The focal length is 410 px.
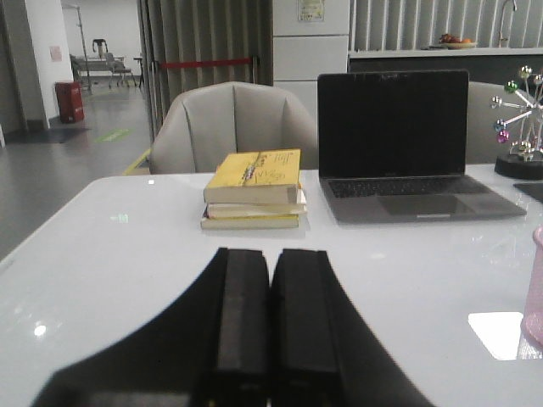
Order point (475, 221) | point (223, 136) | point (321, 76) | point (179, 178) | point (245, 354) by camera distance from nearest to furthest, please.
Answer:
point (245, 354) → point (475, 221) → point (321, 76) → point (179, 178) → point (223, 136)

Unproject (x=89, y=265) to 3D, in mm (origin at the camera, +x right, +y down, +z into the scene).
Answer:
(-241, 107, 552)

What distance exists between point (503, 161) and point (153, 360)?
95.2 cm

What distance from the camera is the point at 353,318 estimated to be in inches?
3.38

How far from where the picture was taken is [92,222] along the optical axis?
2.246ft

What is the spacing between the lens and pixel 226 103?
1.196 meters

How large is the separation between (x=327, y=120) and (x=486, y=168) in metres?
0.383

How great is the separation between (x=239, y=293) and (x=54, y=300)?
0.465 m

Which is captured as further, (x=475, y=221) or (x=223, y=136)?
(x=223, y=136)

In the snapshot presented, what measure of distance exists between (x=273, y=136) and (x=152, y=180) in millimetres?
416

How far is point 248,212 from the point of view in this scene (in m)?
0.648

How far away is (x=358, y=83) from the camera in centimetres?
81.3

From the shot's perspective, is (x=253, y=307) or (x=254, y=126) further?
(x=254, y=126)

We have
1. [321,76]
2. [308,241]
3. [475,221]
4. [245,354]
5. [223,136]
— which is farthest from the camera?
[223,136]

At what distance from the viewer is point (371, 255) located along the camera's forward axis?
21.99 inches

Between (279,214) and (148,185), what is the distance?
1.116ft

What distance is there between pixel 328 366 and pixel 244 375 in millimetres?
14

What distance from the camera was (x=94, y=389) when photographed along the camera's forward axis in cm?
5.9

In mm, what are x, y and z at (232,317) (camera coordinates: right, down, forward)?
(-8, 27, 85)

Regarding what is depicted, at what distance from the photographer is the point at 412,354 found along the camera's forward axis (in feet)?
1.257

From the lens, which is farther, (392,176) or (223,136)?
(223,136)

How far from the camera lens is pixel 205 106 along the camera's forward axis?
1164 mm

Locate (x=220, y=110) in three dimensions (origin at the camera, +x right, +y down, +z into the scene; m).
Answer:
(-0.148, -0.211, 1.185)
